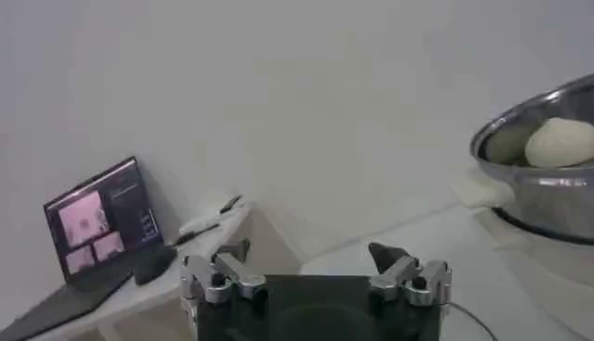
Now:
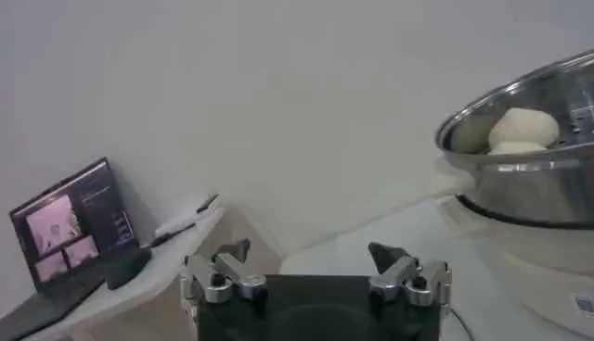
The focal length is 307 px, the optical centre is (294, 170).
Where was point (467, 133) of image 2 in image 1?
[503, 143]
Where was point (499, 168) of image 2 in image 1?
[540, 181]
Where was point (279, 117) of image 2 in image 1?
[305, 121]
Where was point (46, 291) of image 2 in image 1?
[75, 284]
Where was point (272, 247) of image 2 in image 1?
[292, 250]
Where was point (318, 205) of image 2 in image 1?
[341, 210]
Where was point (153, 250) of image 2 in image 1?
[177, 248]
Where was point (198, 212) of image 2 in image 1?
[221, 213]
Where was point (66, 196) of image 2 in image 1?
[96, 192]
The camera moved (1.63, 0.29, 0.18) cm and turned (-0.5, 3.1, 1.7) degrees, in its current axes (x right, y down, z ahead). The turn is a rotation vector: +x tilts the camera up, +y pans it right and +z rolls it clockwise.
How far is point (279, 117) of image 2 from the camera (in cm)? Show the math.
Match in image 1: (305, 121)
Lens distortion: small
With the camera's turn undone = (305, 121) rotated by (0.5, -3.1, -1.7) degrees = (287, 118)
Disparity in x = 287 - 279 = 8 px, too small to triangulate
Depth by eye ≈ 72.4 cm
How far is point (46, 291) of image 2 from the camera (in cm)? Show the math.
Match in image 1: (75, 284)
Lens distortion: small
With the camera's turn undone = (75, 284) rotated by (0.5, -3.1, -1.7) degrees = (53, 293)
Disparity in x = 53 - 46 = 7 px, too small to triangulate
Depth by eye ≈ 81.1 cm
